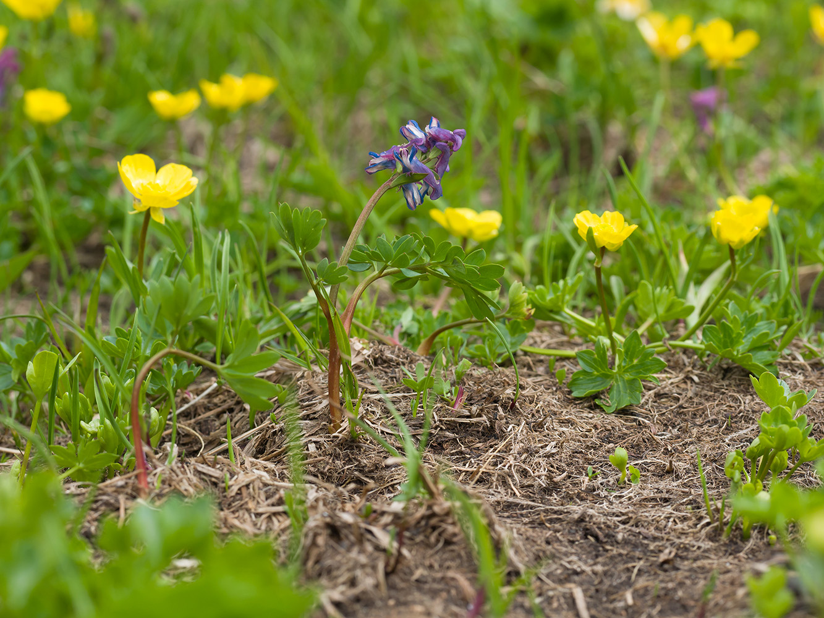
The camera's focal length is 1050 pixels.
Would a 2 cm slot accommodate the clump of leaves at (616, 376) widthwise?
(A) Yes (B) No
(B)
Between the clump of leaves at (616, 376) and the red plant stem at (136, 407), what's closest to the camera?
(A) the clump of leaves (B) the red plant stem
(B)
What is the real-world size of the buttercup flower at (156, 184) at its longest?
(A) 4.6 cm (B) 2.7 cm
(B)
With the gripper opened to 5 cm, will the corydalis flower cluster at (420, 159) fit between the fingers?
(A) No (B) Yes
(B)
